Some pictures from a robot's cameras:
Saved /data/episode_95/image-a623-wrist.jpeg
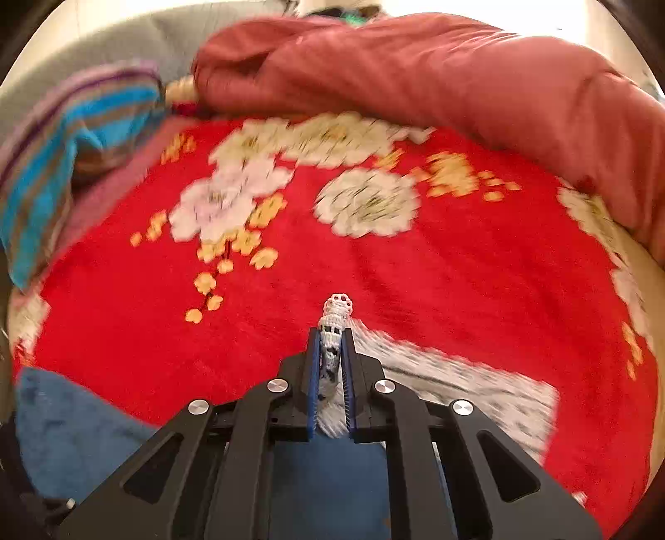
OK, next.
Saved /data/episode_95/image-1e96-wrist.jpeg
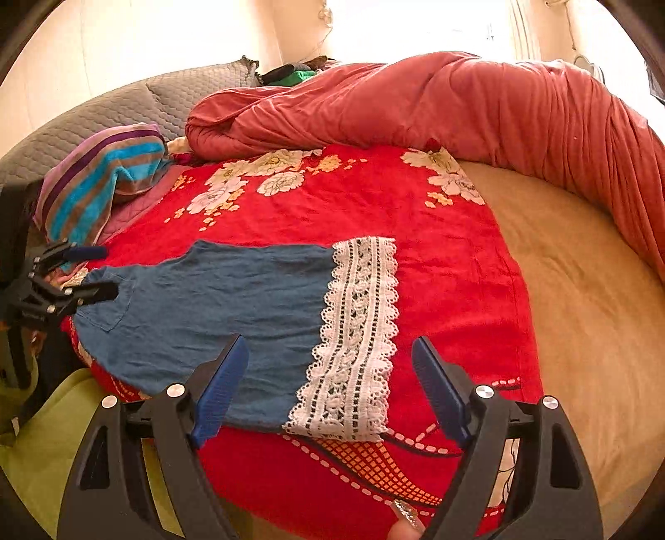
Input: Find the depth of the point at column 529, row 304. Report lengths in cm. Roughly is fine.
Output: 20
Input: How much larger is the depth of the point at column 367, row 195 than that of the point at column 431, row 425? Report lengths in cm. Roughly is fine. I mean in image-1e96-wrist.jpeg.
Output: 28
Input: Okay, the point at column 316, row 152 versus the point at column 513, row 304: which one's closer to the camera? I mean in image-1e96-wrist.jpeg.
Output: point at column 513, row 304
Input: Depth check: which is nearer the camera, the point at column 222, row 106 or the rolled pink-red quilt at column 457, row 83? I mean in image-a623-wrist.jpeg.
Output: rolled pink-red quilt at column 457, row 83
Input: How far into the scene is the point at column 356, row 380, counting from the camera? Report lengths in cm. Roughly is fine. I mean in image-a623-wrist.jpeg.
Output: 8
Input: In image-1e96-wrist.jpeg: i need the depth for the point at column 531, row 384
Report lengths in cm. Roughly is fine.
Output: 14
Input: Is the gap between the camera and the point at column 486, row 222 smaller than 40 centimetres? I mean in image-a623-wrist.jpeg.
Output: Yes
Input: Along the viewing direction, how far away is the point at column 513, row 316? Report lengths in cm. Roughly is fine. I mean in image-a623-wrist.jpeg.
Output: 16
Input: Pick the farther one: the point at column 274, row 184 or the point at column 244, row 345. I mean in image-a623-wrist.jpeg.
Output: point at column 274, row 184
